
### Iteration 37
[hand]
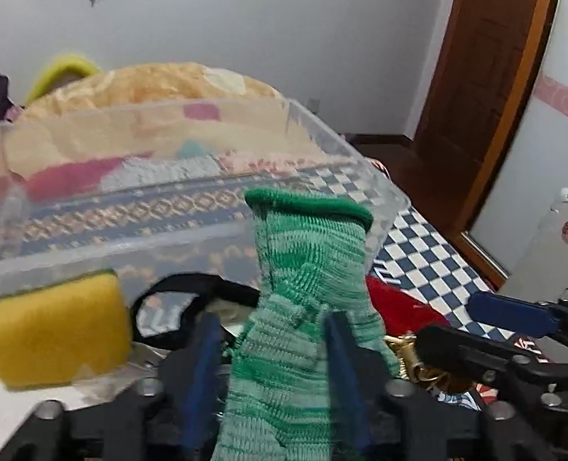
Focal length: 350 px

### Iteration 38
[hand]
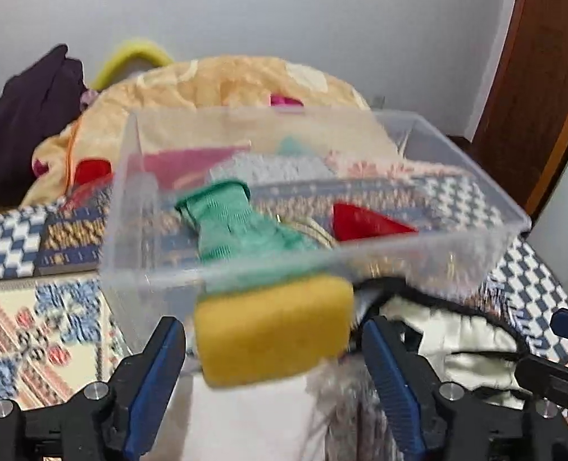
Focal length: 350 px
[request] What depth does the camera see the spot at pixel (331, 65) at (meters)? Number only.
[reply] 1.600
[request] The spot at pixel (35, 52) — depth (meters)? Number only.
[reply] 1.051
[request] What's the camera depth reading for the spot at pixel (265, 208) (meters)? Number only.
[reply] 0.282
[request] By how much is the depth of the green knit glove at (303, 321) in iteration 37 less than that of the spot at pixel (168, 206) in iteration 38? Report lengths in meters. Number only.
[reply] 0.161
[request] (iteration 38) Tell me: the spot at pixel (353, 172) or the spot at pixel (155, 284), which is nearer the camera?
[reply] spot at pixel (155, 284)
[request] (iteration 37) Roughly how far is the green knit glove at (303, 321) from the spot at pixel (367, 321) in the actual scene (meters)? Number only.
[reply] 0.027
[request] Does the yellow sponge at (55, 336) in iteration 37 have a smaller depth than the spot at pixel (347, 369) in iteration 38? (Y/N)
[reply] Y
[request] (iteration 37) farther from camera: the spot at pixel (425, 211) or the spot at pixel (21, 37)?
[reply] spot at pixel (425, 211)
